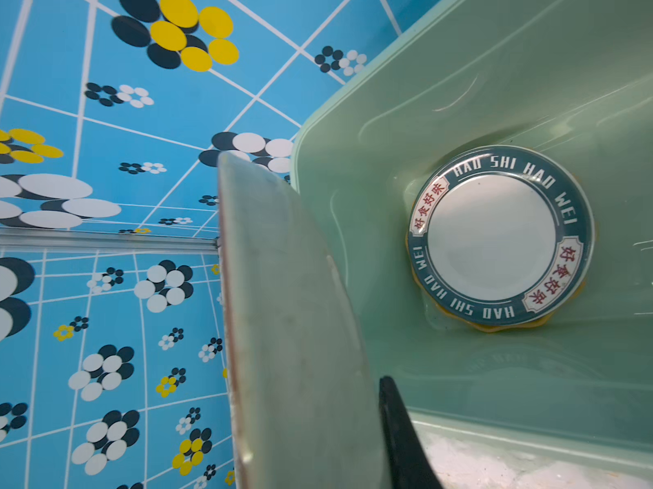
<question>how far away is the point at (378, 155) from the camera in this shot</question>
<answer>About 31 cm.</answer>
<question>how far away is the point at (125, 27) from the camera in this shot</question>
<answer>About 28 cm.</answer>
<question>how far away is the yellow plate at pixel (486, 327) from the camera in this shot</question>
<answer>About 28 cm.</answer>
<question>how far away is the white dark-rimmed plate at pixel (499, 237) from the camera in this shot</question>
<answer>About 27 cm.</answer>
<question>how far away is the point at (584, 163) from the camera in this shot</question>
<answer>About 26 cm.</answer>
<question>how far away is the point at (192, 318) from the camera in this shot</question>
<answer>About 81 cm.</answer>
